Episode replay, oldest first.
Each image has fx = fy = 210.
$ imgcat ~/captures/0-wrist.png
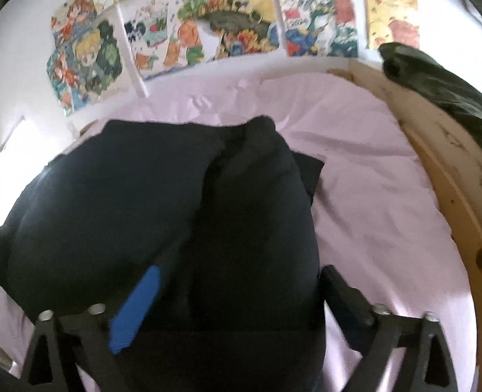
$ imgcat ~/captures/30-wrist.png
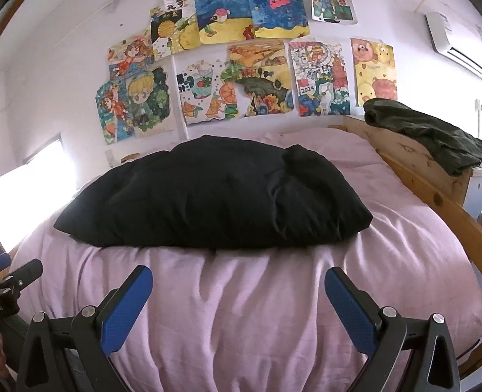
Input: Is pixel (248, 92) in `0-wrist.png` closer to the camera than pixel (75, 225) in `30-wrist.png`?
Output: No.
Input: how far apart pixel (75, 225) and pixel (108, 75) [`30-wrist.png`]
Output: About 102.9 cm.
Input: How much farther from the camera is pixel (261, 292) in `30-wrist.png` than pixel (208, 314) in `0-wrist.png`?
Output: 10.1 cm.
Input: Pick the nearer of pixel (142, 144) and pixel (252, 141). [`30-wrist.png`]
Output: Pixel (252, 141).
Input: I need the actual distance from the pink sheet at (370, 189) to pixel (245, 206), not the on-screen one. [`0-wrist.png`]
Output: About 18.6 cm.
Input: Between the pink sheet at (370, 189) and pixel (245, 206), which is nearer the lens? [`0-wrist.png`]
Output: Pixel (245, 206).
